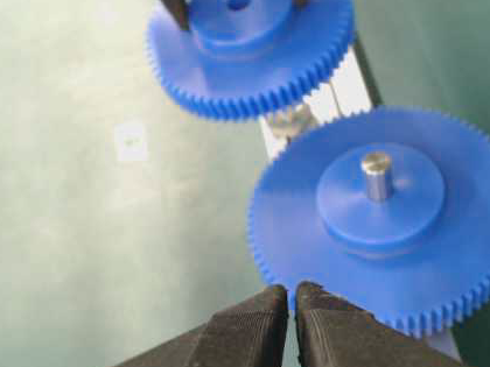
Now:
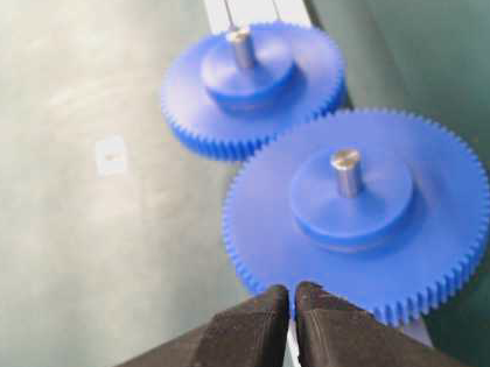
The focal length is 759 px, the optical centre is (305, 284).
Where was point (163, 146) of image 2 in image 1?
[184, 133]
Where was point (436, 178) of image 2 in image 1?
[468, 184]
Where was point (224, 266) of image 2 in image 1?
[246, 262]
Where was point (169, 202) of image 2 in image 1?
[190, 192]
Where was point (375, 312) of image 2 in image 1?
[402, 323]
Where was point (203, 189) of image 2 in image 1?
[225, 180]
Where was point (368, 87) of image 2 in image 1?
[395, 78]
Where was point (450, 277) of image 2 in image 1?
[481, 290]
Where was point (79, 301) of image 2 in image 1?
[98, 293]
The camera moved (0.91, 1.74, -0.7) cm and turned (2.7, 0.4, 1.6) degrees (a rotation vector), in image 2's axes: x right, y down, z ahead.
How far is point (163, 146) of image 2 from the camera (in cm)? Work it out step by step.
Same point in image 1: (184, 133)
Lens distortion: small
Corrected for the turn = (184, 133) rotated by (-2.7, -0.4, -1.6) degrees = (176, 173)
Parallax in y = 173 - 146 = 27 px
Pixels from centre = 173 - 284 = -111 px
Depth = (focal length * move down - pixels from centre * move ahead) / parallax = (759 * 1.74 - (-111) * (-0.7)) / 27 = (1320.66 - 77.7) / 27 = 1242.96 / 27 = 46.0 cm
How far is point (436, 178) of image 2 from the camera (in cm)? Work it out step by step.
Same point in image 1: (468, 184)
Lens distortion: small
Corrected for the turn = (468, 184) rotated by (-2.7, -0.4, -1.6) degrees = (459, 216)
Parallax in y = 216 - 178 = 38 px
Pixels from centre = 216 - 284 = -68 px
Depth = (focal length * move down - pixels from centre * move ahead) / parallax = (759 * 1.74 - (-68) * (-0.7)) / 38 = (1320.66 - 47.6) / 38 = 1273.06 / 38 = 33.5 cm
